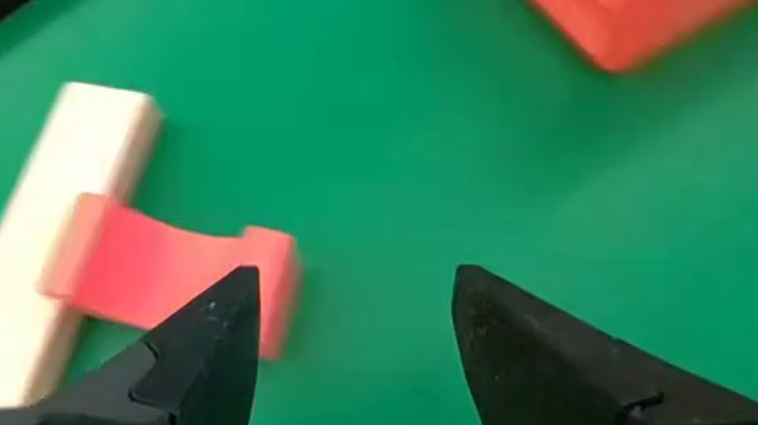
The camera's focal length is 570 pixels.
[request] Would the tool's pointing direction hit within 4 cm of the red arch at x=175, y=260?
[reply] no
[request] I need the approach-axis distance from the fingertips to the red arch at x=175, y=260. No need to be exact.
[reply] 5 cm
